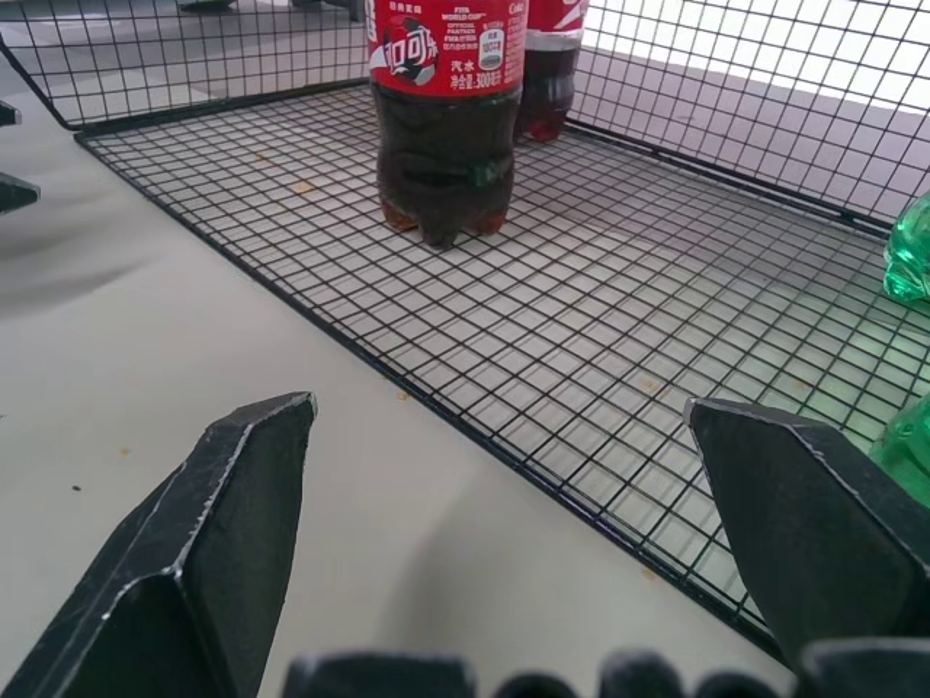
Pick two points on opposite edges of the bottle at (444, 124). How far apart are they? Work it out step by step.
Real span ~ 5.4 cm
Opposite edges: (381, 124), (513, 124)
Span in the image = 513 - 381 = 132 px
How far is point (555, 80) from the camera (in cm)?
34.5
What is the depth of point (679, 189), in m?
0.342
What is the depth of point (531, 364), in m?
0.203
